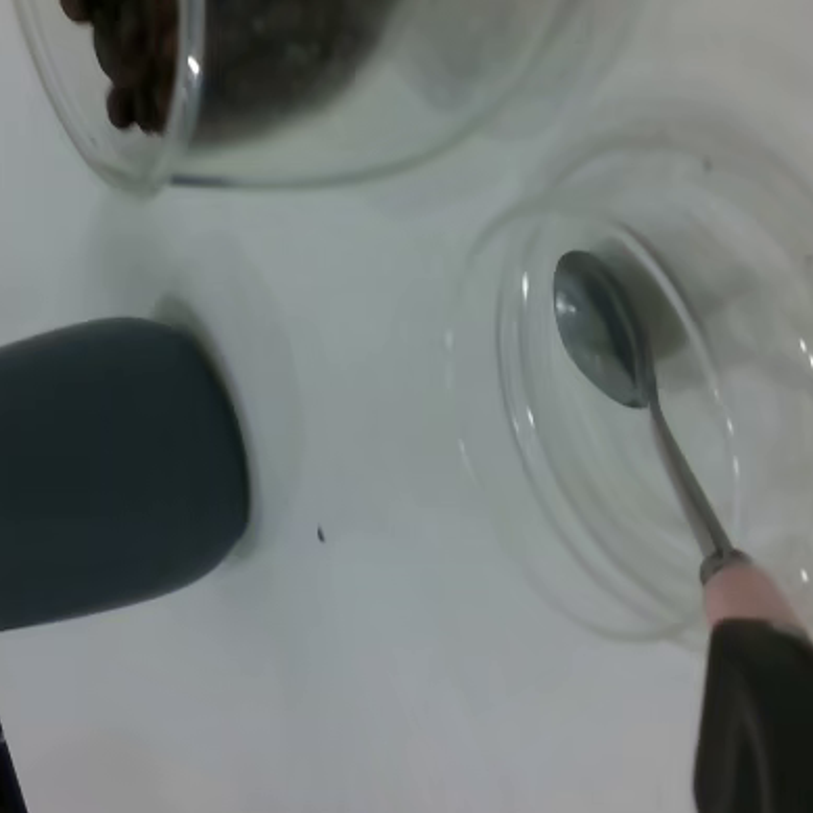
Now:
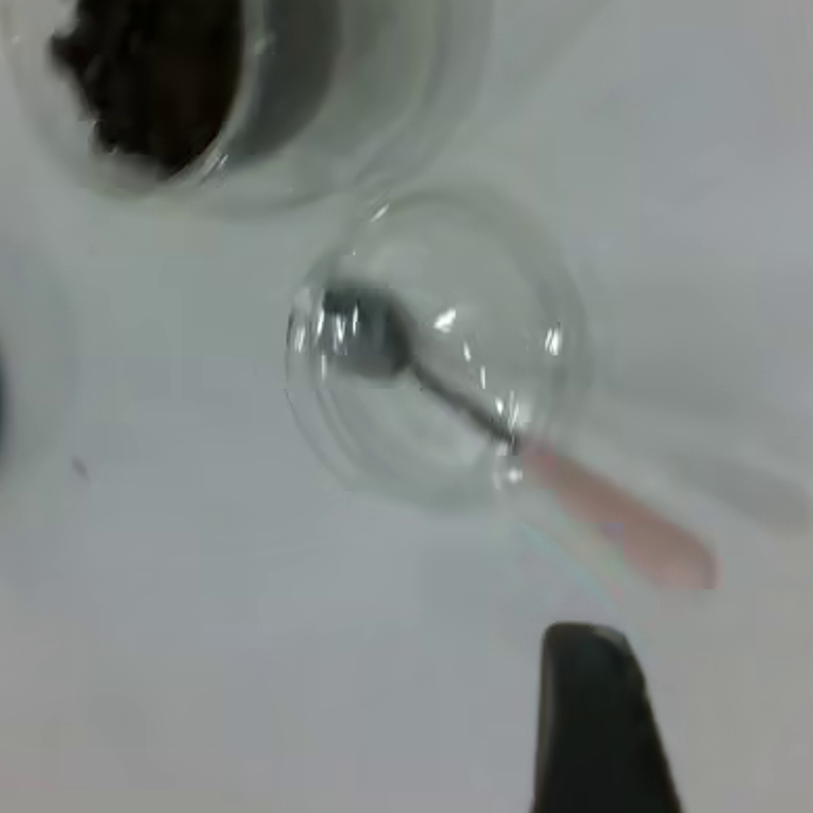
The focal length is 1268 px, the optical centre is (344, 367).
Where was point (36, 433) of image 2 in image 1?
[277, 489]
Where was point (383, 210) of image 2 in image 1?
[574, 169]
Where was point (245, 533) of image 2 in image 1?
[483, 629]
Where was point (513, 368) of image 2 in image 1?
[780, 401]
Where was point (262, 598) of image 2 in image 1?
[512, 718]
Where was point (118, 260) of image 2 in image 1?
[315, 275]
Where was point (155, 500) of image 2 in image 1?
[389, 577]
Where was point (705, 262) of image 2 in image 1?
out of view
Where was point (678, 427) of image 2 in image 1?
out of view
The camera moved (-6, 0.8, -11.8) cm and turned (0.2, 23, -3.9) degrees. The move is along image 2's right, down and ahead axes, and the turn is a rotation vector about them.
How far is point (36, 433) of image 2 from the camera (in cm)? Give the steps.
Same point in image 1: (277, 489)
Lens distortion: small
Corrected for the turn = (277, 489) rotated by (-0.2, -23, 3.9) degrees = (-285, 483)
Disparity in x = -285 - 36 = -321 px
Pixels from centre = -285 - 344 = -629 px
Depth = (focal length × move right - pixels from centre × move ahead) / disparity = (1268 × (-6) - (-629) × (-11.8)) / (-321) = (-7608 - 7422.2) / (-321) = -15030.2 / (-321) = 46.8 cm
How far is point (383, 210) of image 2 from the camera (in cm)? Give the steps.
Same point in image 1: (574, 169)
Lens distortion: small
Corrected for the turn = (574, 169) rotated by (-0.2, -23, 3.9) degrees = (71, 171)
Disparity in x = 71 - 383 = -312 px
Pixels from centre = 71 - 344 = -273 px
Depth = (focal length × move right - pixels from centre × move ahead) / disparity = (1268 × (-6) - (-273) × (-11.8)) / (-312) = (-7608 - 3221.4) / (-312) = -10829.4 / (-312) = 34.7 cm
